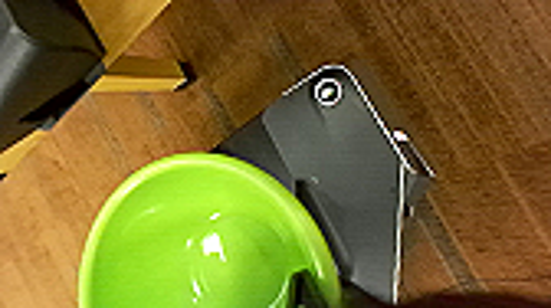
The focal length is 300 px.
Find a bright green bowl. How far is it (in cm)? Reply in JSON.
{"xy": [204, 237], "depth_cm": 16.1}
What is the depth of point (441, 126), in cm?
77.9
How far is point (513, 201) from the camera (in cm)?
74.4
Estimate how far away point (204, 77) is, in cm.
107.4
